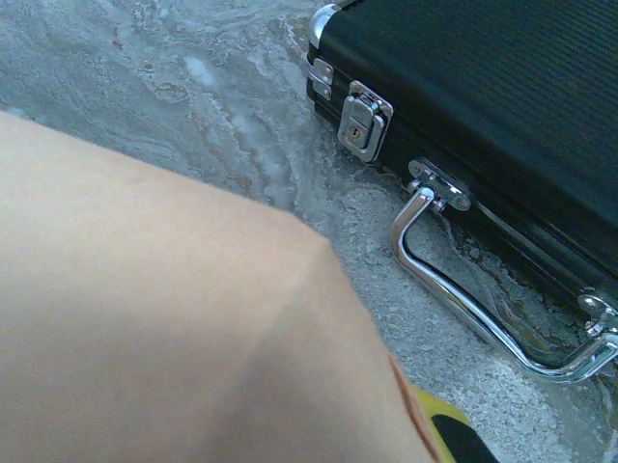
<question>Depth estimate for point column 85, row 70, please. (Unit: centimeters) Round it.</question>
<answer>25 centimeters</answer>
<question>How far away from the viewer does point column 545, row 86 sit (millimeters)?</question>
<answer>165 millimeters</answer>
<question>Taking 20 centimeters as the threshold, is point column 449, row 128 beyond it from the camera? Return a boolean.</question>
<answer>false</answer>
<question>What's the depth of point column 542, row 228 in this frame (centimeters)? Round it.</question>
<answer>15 centimeters</answer>
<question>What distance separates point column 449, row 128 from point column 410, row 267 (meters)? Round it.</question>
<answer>0.07 meters</answer>
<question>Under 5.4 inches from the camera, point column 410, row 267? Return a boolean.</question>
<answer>false</answer>
